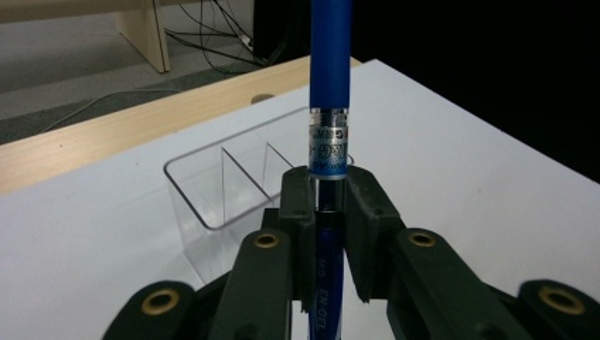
<question>What distance is there between the blue pen located at column 329, row 106 and the surface at column 133, row 78 (millimetres)?</question>
<answer>1785 mm</answer>
<question>Determine the additional camera distance of the surface at column 133, row 78 over the blue pen located at column 329, row 106. Answer in millimetres.</question>
<answer>1491 mm</answer>
<question>The surface at column 285, row 145 is it farther from camera than the surface at column 401, row 139?</question>
<answer>nope</answer>
<question>How far away from the viewer does the surface at column 40, row 155 sit (millimetres)?</question>
<answer>332 mm</answer>
<question>Compared to the surface at column 520, row 242, how much farther from the lens is the surface at column 99, row 94 (millimetres)?</question>
<answer>1132 mm</answer>
<question>From this vantage point, how far off is the surface at column 74, row 146 (millimetres)?</question>
<answer>348 mm</answer>
<question>What's the as-the-crow-flies distance from the surface at column 401, row 139 to the surface at column 74, row 146 (millimetres)?</question>
<answer>401 mm</answer>
